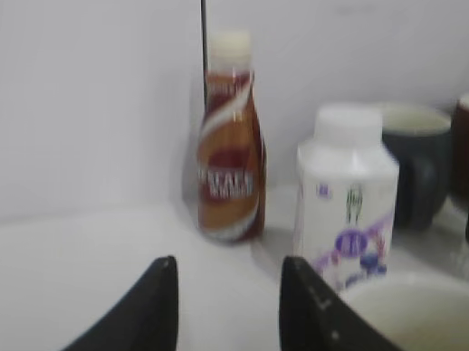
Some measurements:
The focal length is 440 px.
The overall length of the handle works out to 5.4 cm.
